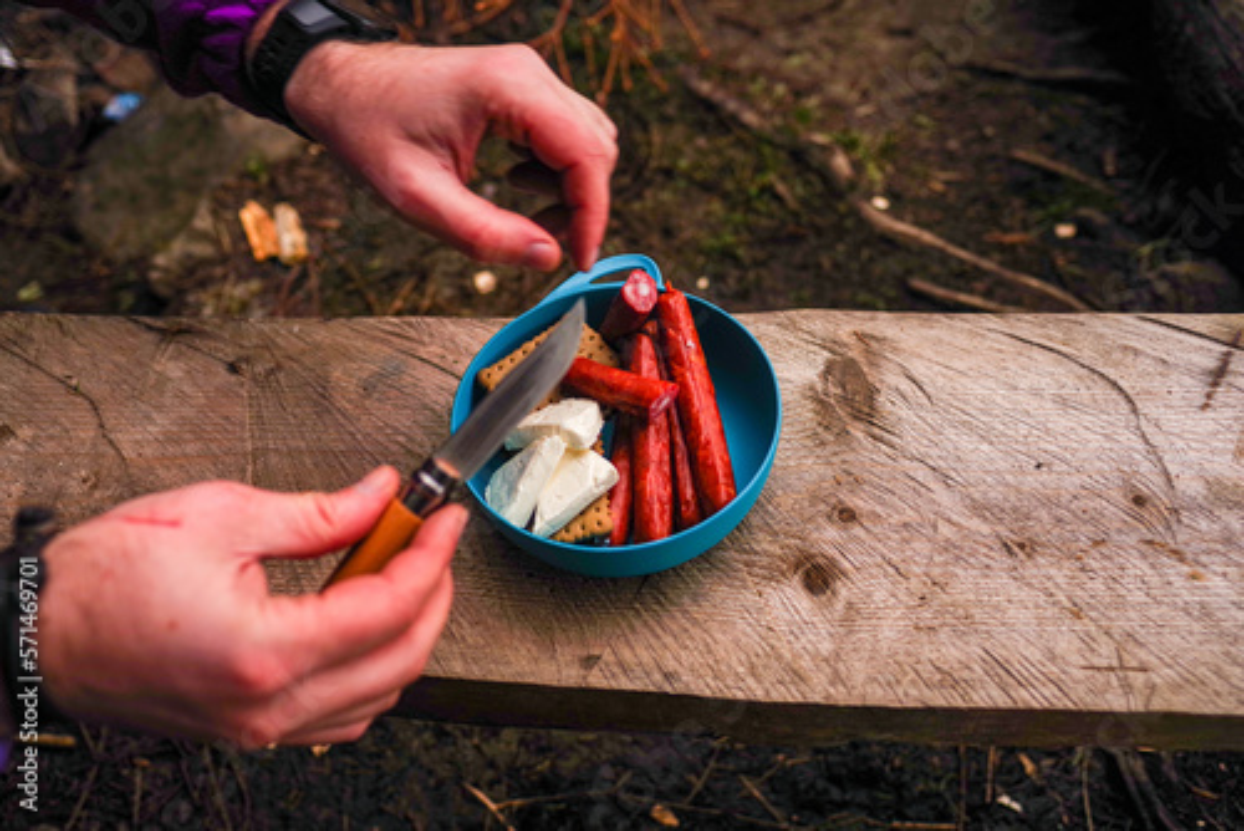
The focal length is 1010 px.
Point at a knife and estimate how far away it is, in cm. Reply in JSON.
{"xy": [466, 449], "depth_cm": 39.2}
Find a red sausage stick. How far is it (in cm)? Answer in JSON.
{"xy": [697, 401], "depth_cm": 48.2}
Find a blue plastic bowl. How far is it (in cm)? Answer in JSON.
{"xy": [732, 399], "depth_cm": 53.4}
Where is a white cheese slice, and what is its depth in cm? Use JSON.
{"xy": [561, 424], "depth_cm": 45.7}
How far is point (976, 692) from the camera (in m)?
0.441
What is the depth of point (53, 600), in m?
0.357
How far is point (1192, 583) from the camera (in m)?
0.462
